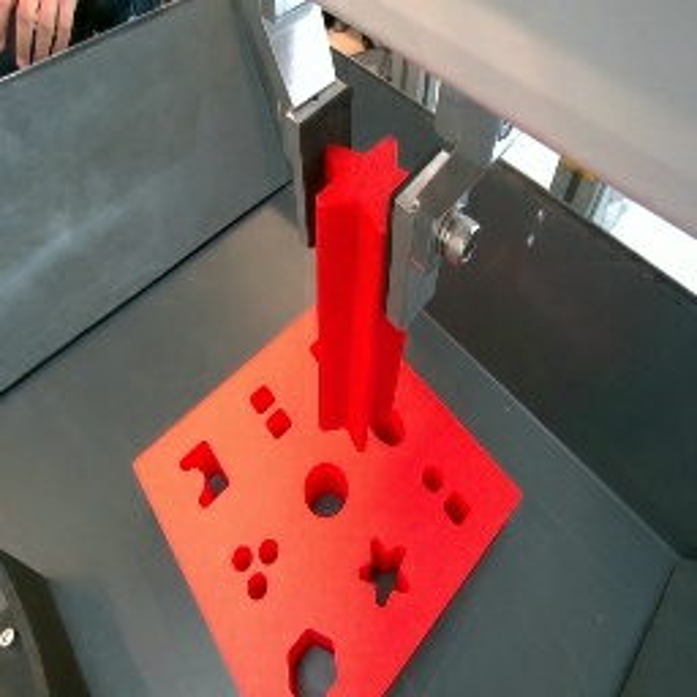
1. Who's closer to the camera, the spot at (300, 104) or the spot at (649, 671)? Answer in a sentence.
Between the spot at (300, 104) and the spot at (649, 671), the one more in the foreground is the spot at (300, 104).
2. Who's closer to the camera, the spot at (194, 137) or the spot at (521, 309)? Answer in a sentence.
Between the spot at (194, 137) and the spot at (521, 309), the one more in the foreground is the spot at (521, 309).
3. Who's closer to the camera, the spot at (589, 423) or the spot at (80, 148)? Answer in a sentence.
Between the spot at (589, 423) and the spot at (80, 148), the one more in the foreground is the spot at (589, 423).
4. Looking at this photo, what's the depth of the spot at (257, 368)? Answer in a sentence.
The camera is separated from the spot at (257, 368) by 39.7 cm.
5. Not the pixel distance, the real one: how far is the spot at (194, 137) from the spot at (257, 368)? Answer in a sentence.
The straight-line distance between the spot at (194, 137) and the spot at (257, 368) is 27.0 cm.
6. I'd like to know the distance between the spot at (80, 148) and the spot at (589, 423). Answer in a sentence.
Measured in 3D, the distance from the spot at (80, 148) to the spot at (589, 423) is 57.1 cm.
